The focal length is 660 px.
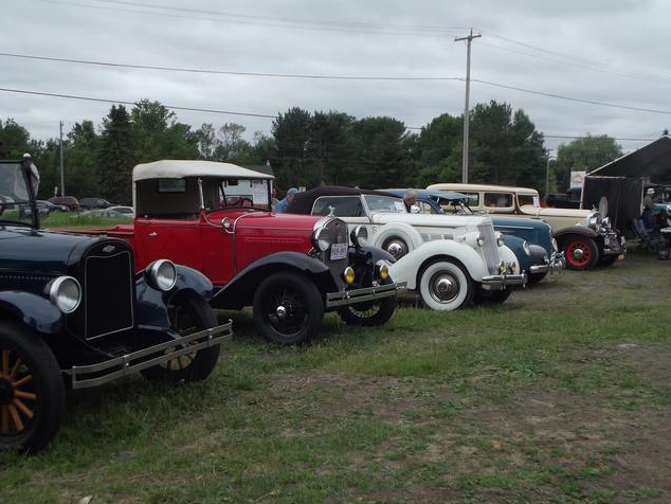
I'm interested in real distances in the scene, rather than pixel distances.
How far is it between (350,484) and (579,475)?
1.25 metres

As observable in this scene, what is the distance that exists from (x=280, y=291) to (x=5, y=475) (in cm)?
329

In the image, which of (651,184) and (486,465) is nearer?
(486,465)

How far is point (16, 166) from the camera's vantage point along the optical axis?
5.38 meters

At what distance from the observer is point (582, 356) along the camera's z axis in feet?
20.4

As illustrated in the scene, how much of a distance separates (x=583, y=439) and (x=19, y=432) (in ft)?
11.3

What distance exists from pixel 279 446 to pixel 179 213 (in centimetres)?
456

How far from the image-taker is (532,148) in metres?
64.1

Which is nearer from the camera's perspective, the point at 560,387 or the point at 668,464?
the point at 668,464

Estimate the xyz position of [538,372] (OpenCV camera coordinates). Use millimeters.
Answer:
(1729, 1024, 5655)

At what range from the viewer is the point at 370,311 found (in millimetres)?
7871

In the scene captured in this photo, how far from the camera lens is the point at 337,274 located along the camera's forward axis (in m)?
7.27

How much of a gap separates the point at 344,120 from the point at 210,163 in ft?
187

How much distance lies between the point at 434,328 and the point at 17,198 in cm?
459

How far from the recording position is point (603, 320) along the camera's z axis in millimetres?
8056

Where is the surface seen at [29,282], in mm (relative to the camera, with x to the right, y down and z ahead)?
(-1973, 193, 4306)

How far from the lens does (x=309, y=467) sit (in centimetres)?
375

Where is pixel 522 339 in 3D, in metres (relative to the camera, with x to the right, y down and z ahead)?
(1.94, 0.91, 6.89)

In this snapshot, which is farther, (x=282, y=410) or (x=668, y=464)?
(x=282, y=410)

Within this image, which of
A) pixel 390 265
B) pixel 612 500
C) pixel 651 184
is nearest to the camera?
pixel 612 500

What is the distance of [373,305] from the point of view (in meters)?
7.62

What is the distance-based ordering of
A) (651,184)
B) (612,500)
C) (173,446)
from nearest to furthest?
1. (612,500)
2. (173,446)
3. (651,184)

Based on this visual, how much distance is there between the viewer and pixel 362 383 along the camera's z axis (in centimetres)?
543
